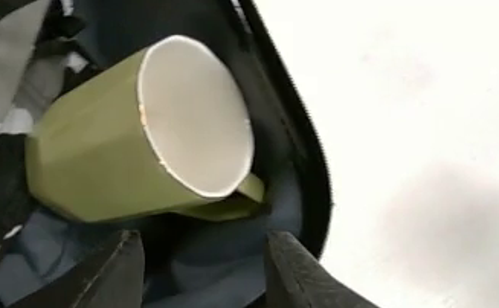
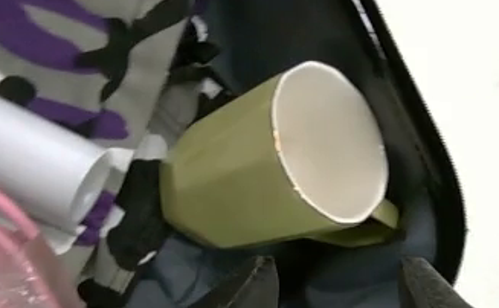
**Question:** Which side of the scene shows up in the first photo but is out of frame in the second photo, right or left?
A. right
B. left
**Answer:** A

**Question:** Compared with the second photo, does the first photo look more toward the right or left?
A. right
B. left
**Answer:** A

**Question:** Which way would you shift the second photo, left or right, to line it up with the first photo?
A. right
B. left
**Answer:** B

